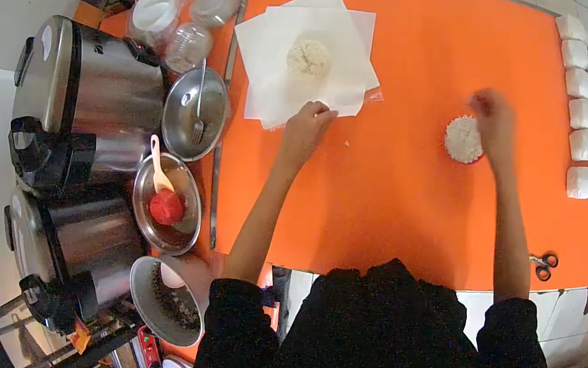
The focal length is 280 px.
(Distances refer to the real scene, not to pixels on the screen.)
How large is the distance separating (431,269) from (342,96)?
0.40 metres

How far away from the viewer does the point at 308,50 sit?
0.50m

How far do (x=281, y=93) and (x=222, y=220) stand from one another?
0.31 meters

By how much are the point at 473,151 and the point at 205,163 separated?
1.866ft

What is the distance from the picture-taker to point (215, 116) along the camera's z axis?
0.62m

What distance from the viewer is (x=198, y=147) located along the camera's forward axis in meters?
0.63

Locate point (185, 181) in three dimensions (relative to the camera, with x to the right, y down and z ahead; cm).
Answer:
(-28.2, -0.4, 68.5)

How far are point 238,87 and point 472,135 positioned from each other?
0.49 metres

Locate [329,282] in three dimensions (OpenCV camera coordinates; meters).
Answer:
(0.054, 0.163, 0.439)

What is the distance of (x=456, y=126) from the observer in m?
0.42

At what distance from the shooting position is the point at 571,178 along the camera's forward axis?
0.37 metres

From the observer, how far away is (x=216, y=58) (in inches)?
23.75

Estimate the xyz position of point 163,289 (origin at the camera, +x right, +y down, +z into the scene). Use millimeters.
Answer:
(-377, 295, 692)

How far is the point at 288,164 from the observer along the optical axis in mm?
454

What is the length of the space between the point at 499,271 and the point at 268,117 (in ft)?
1.67

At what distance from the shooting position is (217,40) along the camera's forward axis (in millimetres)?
595

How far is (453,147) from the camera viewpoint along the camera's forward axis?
43.1 cm
